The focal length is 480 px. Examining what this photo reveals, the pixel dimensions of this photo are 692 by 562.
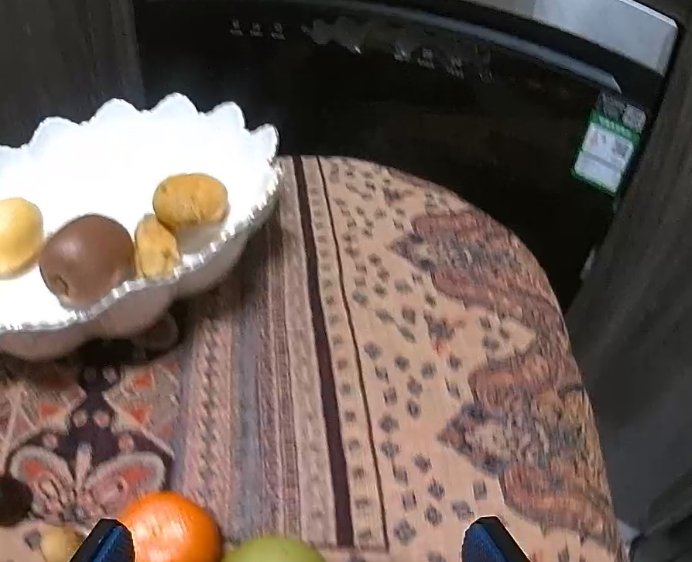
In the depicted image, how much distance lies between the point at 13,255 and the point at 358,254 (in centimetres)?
25.4

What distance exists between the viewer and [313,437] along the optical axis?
0.231m

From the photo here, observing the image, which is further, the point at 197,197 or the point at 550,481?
the point at 197,197

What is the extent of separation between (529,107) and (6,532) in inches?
19.10

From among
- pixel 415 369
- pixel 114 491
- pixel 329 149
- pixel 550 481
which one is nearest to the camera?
pixel 114 491

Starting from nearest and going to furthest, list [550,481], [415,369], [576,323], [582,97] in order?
[550,481]
[415,369]
[582,97]
[576,323]

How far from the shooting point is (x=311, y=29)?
443 millimetres

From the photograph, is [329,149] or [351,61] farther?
[329,149]

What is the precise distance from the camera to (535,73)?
1.196ft

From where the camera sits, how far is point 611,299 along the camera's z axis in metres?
0.442

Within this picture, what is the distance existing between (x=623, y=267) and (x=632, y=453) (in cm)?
28.4

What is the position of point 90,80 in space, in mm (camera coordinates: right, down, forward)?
(-334, -299, 557)

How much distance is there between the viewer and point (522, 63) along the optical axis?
36.5 cm

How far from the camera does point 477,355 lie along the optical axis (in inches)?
11.11

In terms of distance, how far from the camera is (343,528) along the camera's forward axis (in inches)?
7.72

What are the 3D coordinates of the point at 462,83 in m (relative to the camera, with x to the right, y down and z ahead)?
(0.108, -0.185, 0.406)

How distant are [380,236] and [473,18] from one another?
0.222m

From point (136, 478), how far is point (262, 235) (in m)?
0.201

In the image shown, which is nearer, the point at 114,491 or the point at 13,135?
the point at 114,491

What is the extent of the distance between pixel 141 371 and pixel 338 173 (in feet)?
0.838

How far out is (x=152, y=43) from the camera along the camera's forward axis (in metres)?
0.540

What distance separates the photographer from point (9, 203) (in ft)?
0.945

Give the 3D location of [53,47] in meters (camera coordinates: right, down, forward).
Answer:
(-0.352, -0.326, 0.478)
